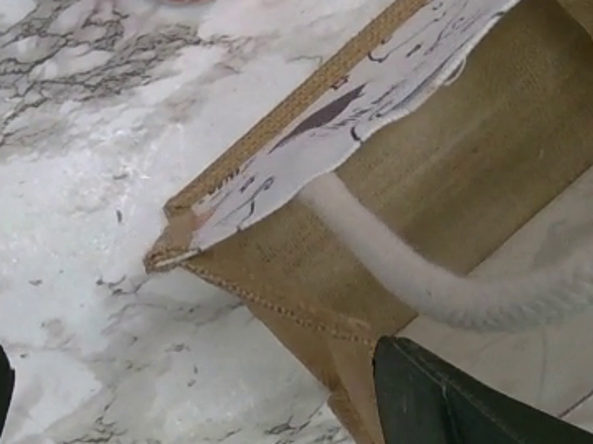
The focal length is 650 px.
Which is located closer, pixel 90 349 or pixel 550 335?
pixel 550 335

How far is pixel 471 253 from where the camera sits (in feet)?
1.125

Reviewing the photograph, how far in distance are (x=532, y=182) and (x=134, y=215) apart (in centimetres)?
20.2

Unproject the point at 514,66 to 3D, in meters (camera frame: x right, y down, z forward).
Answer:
(0.105, -0.075, 0.336)

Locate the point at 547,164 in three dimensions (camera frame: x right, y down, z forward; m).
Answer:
(0.125, -0.028, 0.344)

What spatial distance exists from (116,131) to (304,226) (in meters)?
0.106

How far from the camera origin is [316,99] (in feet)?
1.043

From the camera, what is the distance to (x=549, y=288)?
11.1cm

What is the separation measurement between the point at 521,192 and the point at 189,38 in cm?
18.4

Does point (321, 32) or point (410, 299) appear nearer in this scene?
point (410, 299)

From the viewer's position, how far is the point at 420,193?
0.337 m

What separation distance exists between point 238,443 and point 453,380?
9.79 inches

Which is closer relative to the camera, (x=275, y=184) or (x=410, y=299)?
(x=410, y=299)

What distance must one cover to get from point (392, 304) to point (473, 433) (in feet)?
0.797

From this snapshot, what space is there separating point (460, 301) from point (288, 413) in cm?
23.2

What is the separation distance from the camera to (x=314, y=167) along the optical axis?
181mm

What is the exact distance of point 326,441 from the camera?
1.128ft

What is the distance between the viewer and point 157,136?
0.323 m

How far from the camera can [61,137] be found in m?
0.317

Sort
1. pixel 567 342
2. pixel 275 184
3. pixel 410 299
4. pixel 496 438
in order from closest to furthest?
pixel 496 438 → pixel 410 299 → pixel 275 184 → pixel 567 342

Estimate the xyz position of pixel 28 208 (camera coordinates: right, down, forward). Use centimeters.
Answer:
(-13.6, -0.7, 31.7)

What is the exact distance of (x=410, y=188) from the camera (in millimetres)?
336

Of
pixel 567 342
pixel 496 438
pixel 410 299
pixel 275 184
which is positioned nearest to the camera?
pixel 496 438
